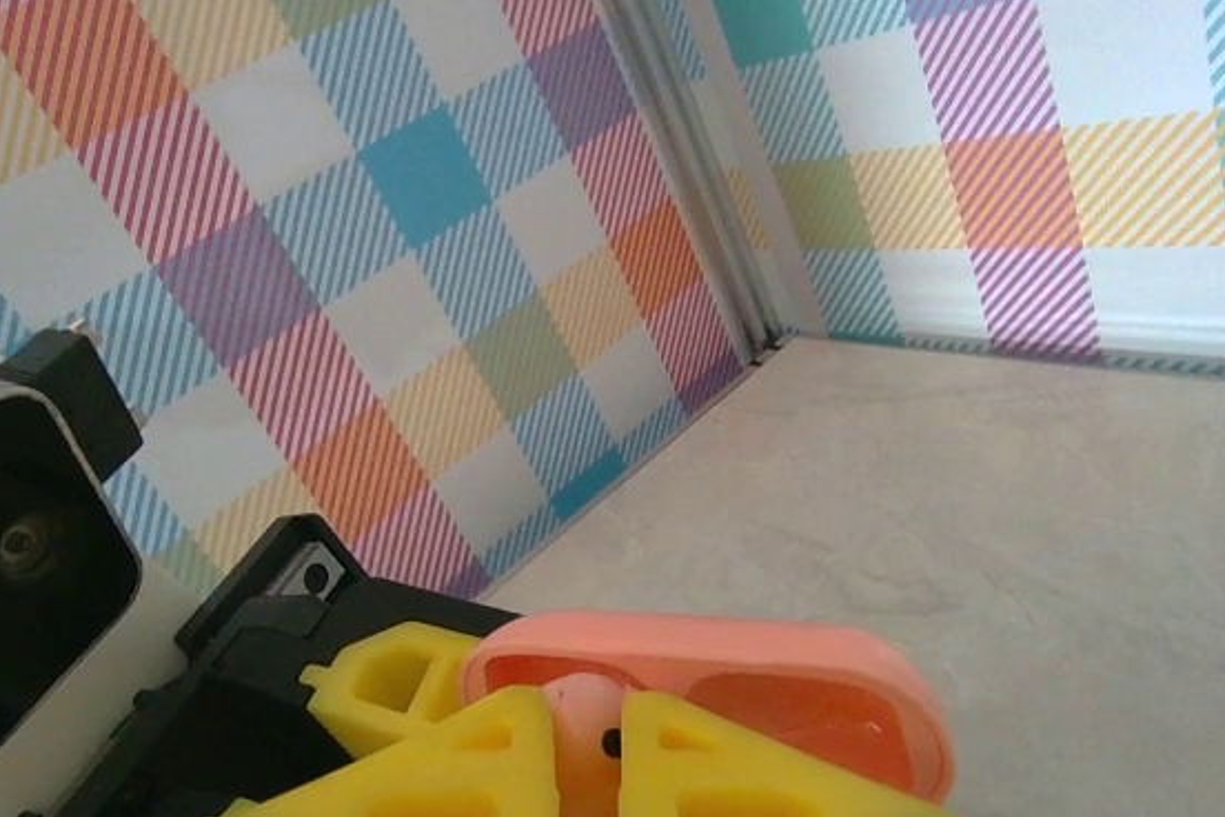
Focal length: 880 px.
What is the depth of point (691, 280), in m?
0.875
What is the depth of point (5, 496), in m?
0.105
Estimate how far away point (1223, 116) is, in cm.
49.2
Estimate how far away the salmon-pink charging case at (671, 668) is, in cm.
9.9
